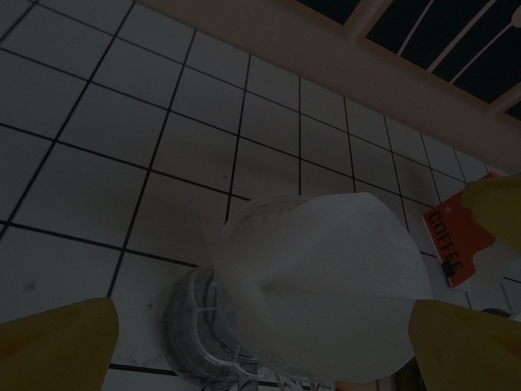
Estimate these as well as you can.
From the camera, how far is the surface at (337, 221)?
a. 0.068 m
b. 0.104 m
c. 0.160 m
c
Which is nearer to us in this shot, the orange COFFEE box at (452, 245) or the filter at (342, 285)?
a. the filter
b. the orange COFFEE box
a
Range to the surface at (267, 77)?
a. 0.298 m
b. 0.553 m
b
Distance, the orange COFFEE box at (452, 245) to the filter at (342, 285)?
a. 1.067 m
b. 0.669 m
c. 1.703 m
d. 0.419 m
d
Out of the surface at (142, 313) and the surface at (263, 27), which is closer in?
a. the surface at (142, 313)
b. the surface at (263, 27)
a
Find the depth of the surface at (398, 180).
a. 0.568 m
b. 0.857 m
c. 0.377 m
a
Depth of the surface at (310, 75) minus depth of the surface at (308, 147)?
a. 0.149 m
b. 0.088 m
b
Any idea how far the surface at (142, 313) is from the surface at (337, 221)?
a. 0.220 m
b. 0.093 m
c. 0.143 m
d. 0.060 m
a
